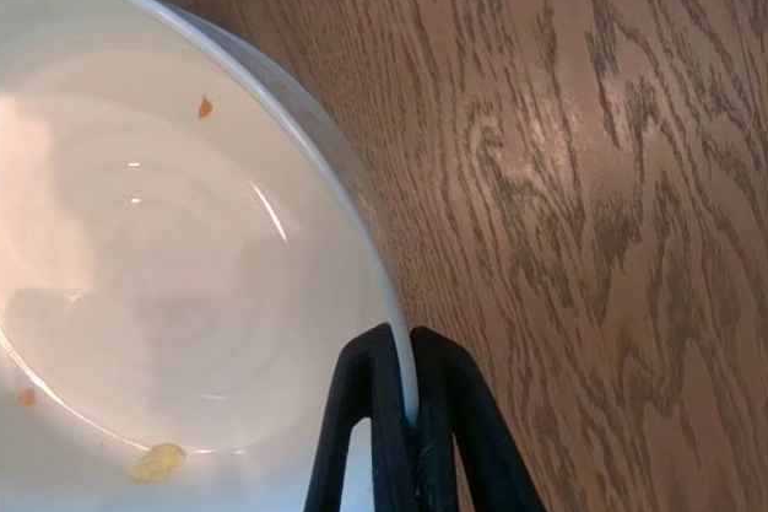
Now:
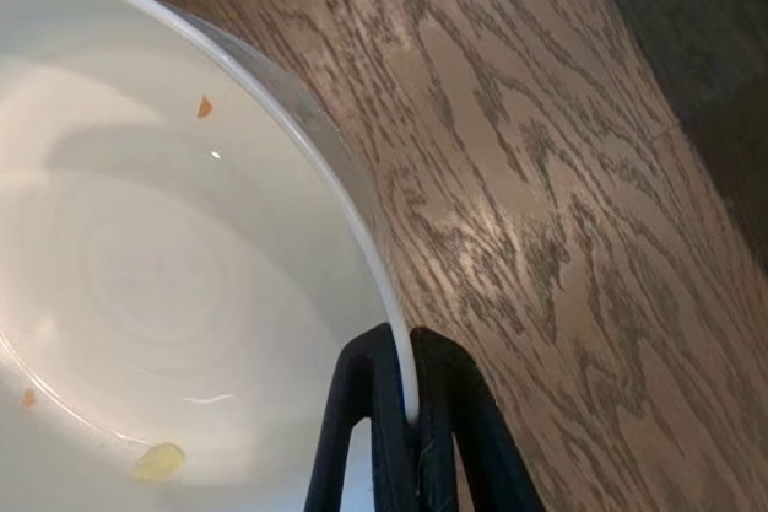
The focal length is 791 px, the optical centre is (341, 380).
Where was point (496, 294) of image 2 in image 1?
[552, 260]
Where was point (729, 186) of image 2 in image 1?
out of view
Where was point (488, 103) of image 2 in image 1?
[599, 50]
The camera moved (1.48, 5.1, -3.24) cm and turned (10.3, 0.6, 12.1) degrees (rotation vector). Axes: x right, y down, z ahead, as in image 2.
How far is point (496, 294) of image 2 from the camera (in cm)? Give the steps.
Same point in image 1: (552, 260)
Lens distortion: small
Without the rotation = (552, 260) rotated by (-10.3, -0.6, -12.1) degrees = (526, 362)
Parallax in y = 362 − 294 = 68 px
Pixels from centre = 362 − 380 = -18 px
Depth = (focal length × move down − pixels from centre × move ahead) / parallax = (791 × 5.1 − (-18) × (-3.24)) / 68 = (4034.1 − 58.32) / 68 = 3975.78 / 68 = 58.5 cm
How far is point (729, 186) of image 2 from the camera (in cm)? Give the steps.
Same point in image 1: out of view, so can't triangulate
Depth ≈ 56.7 cm
